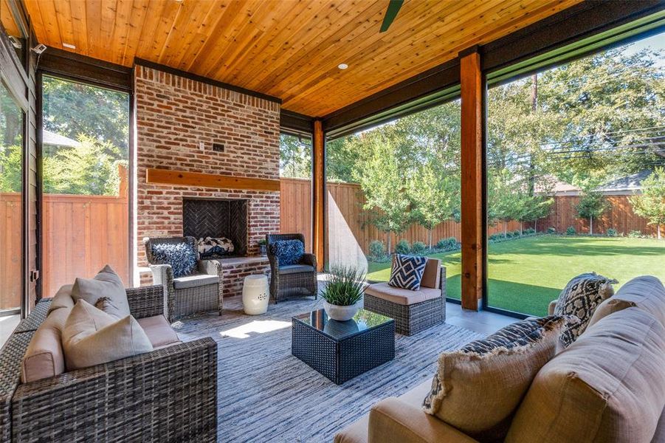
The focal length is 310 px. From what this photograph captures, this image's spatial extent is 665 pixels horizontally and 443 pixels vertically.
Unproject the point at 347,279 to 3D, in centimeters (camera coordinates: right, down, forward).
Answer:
(13, 48, 260)

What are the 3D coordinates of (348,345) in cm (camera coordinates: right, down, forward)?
(12, 90, 226)

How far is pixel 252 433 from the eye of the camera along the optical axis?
1.75 meters

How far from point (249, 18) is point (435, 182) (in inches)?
134

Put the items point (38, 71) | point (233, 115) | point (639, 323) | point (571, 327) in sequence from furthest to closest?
point (233, 115), point (38, 71), point (571, 327), point (639, 323)

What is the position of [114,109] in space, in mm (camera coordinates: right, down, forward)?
(-2904, -1487, 4145)

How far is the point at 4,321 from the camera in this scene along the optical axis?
98.0 inches

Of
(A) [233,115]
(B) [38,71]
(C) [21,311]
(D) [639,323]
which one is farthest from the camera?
(A) [233,115]

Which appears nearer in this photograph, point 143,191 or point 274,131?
point 143,191

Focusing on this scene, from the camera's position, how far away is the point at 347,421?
184 centimetres

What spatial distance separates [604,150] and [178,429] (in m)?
4.11

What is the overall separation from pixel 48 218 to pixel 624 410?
198 inches

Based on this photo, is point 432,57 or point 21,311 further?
point 432,57

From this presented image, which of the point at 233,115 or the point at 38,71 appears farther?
the point at 233,115

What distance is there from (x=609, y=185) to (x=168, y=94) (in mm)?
5314

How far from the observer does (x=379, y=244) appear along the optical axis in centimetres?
595

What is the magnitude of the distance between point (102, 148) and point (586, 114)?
5.60 m

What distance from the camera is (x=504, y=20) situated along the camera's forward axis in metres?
3.15

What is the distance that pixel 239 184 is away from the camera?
481 centimetres

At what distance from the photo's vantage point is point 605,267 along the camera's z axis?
10.4 ft

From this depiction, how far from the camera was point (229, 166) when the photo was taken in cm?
485

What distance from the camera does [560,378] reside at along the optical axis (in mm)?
753

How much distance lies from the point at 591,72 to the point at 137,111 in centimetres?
521
